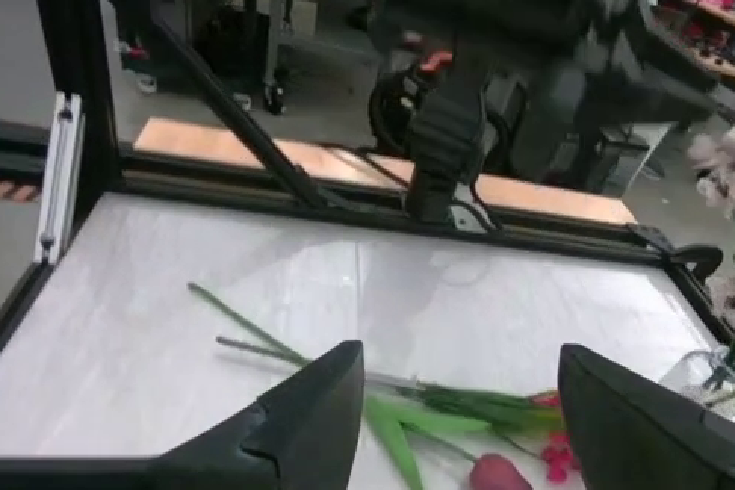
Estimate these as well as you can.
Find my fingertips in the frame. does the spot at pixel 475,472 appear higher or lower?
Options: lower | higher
lower
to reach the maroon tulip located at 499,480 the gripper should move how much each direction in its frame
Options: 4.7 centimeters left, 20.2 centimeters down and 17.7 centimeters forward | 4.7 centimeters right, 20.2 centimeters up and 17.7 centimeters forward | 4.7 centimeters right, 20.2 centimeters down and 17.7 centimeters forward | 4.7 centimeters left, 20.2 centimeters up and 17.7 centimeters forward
4.7 centimeters right, 20.2 centimeters down and 17.7 centimeters forward
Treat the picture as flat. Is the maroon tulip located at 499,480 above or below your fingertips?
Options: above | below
below
